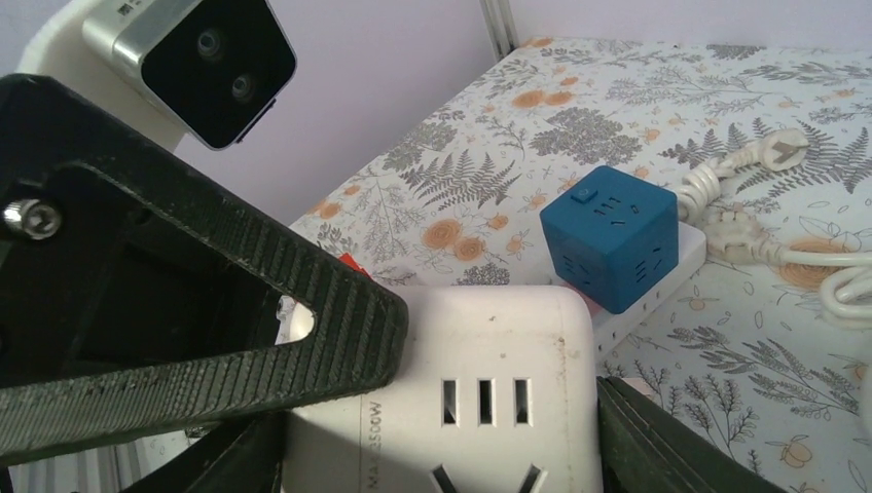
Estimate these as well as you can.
Input: Scanning this photo from bottom to top, which of the small blue block seen at (610,223) or the white plug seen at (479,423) do you reach last?
Output: the small blue block
Input: If the arm on the image's right takes whichever of the two is further right, which does it take, the white plug or the small blue block seen at (610,223)?
Output: the small blue block
Input: If arms enter from the left and right edges of the photo and the nearer arm always does the grasp, should the left arm take the small blue block seen at (610,223)?
Output: no
Input: If the gripper always grabs whichever remaining object is closest to the camera, would it grab the small blue block seen at (610,223) later than the white plug?
Output: yes
